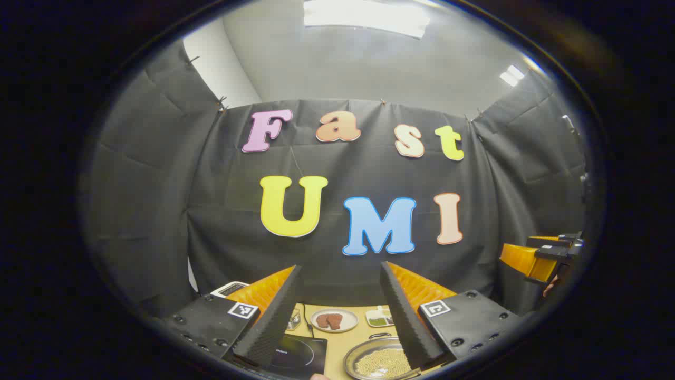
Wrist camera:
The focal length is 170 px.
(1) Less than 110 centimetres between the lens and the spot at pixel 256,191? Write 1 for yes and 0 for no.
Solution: 1
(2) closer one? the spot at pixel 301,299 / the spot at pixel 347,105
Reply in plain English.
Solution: The spot at pixel 301,299 is the nearer one.
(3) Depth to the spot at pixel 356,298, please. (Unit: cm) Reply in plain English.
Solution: Roughly 69.9 centimetres from the viewpoint.
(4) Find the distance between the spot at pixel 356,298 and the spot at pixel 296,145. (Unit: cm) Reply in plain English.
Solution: Roughly 99.0 centimetres.
